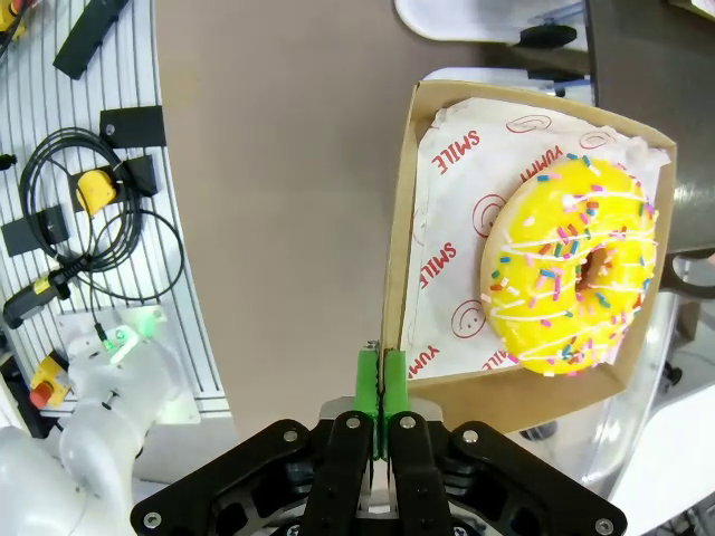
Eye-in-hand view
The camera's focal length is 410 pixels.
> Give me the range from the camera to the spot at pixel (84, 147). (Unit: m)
0.491
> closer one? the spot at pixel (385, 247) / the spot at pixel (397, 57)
spot at pixel (397, 57)
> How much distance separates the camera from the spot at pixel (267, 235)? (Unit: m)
0.427
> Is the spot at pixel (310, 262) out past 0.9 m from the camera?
nope
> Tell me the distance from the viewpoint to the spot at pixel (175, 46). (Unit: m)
0.348
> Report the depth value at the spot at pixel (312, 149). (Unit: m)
0.401
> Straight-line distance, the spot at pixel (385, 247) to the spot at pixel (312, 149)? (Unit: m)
0.132
